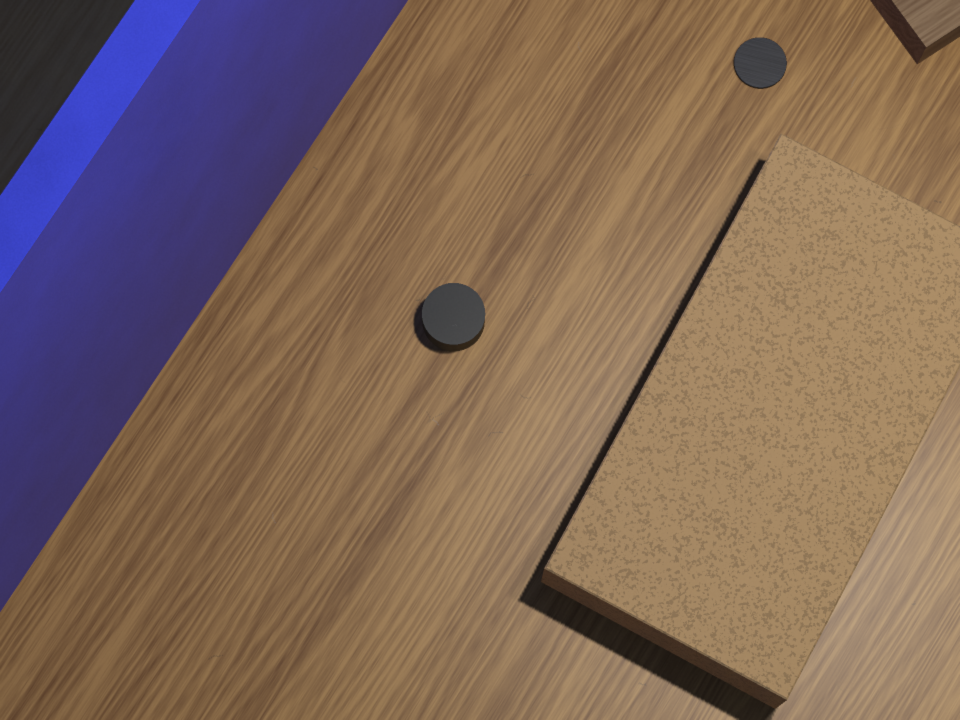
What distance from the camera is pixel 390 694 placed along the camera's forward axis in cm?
125.0

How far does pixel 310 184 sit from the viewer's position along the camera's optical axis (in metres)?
1.301

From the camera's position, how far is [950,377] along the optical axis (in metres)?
1.237

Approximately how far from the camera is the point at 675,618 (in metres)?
1.212

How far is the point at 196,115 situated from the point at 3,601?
0.949 ft

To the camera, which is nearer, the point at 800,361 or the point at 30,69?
the point at 800,361

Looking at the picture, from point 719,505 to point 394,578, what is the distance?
0.156 meters

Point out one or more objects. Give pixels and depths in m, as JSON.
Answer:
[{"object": "box", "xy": [772, 425], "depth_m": 1.231}]

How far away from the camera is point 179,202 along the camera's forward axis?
44.56 inches

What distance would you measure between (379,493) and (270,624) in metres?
0.079

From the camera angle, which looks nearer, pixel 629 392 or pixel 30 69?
pixel 629 392

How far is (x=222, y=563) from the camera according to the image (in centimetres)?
126.2

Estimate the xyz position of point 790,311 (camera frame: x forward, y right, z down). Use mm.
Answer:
(1243, 141, -22)

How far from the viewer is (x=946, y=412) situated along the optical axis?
1.281m

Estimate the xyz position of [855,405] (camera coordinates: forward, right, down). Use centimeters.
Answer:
(123.4, 17.0, 2.1)

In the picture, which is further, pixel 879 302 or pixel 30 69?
pixel 30 69

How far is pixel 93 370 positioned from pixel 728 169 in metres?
0.332

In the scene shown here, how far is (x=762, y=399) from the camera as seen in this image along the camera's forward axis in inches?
48.57
